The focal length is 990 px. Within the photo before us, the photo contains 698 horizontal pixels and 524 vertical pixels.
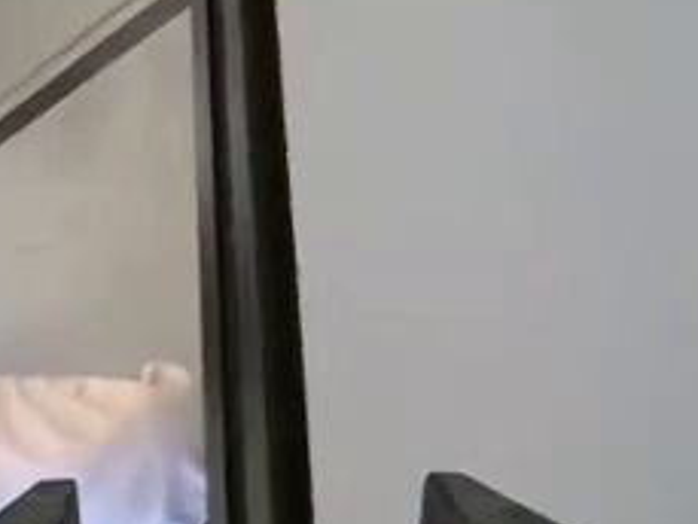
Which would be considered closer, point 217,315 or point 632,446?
point 632,446

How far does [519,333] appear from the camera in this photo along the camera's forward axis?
202mm

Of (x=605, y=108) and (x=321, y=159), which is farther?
(x=321, y=159)

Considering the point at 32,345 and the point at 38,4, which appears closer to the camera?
the point at 32,345

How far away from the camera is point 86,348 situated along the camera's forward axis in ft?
4.906

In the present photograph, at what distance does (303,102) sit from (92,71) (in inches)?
63.58

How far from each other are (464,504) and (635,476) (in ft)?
0.305

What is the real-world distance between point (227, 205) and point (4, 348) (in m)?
1.516

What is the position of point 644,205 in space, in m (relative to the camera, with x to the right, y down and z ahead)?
(0.053, -0.010, 0.196)

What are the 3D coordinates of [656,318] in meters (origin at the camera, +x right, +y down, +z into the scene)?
(0.053, 0.010, 0.187)

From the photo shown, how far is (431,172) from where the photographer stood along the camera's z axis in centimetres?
23.0

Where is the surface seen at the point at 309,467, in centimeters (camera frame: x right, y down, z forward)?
(-0.9, 4.6, 22.4)

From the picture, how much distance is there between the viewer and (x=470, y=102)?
0.751 feet

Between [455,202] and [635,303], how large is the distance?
0.048 meters

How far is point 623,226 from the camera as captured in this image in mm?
197

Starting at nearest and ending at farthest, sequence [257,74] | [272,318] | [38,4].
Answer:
[272,318] < [257,74] < [38,4]

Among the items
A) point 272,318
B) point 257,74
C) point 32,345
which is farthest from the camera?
point 32,345

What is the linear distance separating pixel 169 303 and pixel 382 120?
3.908 ft

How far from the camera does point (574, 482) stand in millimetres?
185

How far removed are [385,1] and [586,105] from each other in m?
0.067

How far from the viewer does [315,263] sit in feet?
0.795

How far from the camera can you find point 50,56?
1.893 meters

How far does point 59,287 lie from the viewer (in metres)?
1.607
